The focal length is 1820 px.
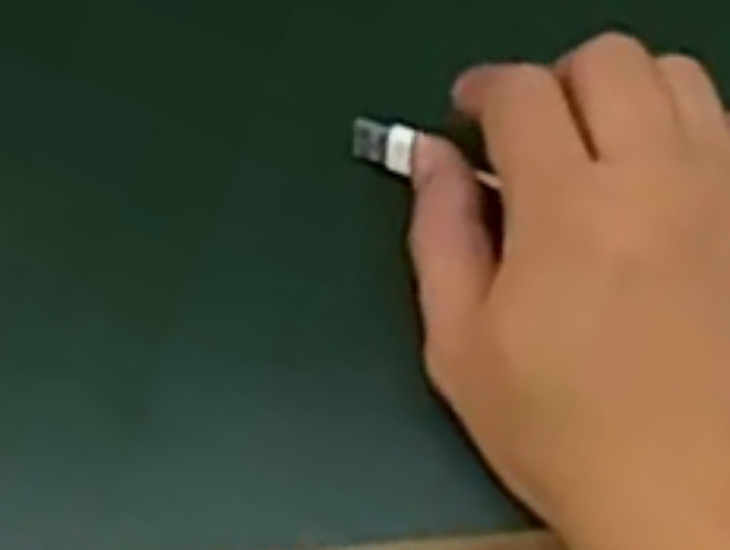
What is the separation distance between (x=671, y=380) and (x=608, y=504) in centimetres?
3.5

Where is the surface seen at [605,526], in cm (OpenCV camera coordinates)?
(5.9, 6.2, 45.8)

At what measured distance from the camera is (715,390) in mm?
451

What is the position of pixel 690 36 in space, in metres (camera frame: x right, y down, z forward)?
(0.102, -0.075, 0.574)

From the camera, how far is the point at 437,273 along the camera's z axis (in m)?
0.490

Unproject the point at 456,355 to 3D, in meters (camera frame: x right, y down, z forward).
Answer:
(0.024, 0.021, 0.484)

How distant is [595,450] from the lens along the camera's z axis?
461 millimetres

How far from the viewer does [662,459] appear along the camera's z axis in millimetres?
453

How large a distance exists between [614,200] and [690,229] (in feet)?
0.065

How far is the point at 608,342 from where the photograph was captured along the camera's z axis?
1.500 ft

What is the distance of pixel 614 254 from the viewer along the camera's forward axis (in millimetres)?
457

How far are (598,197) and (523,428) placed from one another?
6.2 cm

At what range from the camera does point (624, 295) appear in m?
0.457

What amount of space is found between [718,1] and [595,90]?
0.356 ft

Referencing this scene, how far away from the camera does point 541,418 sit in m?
0.467

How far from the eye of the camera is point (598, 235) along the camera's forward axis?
459mm
